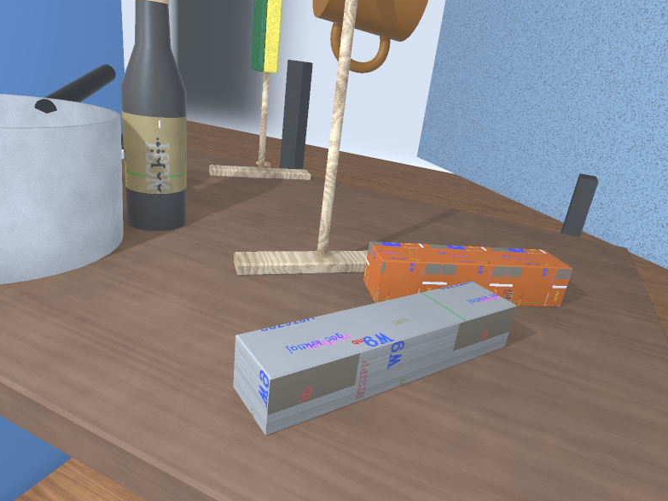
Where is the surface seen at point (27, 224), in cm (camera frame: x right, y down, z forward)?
(-22.5, -1.9, 34.2)

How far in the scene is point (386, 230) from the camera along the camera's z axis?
1.873 ft

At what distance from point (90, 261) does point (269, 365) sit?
243 mm

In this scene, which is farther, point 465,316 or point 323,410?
point 465,316

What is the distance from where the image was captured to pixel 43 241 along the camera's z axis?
1.163 ft

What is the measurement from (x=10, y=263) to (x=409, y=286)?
12.09 inches

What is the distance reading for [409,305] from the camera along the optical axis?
0.31m

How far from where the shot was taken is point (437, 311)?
0.31 metres

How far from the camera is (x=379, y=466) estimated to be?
22.9cm

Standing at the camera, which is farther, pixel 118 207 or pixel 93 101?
pixel 93 101

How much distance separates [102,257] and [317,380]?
0.26m

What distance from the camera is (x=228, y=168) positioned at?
2.380 ft

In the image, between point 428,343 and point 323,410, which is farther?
point 428,343

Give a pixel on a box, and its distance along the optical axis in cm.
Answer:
[363, 352], 25.7 cm

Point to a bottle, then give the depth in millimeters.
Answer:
(153, 123), 441 millimeters

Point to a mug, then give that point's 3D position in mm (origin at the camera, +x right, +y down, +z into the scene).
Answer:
(374,20), at (36, -203, 409)

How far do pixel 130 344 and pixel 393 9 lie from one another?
34.1 cm

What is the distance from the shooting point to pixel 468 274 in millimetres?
393

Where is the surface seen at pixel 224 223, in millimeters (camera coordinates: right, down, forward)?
(-124, -31, 528)

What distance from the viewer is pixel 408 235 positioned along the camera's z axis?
0.57 metres
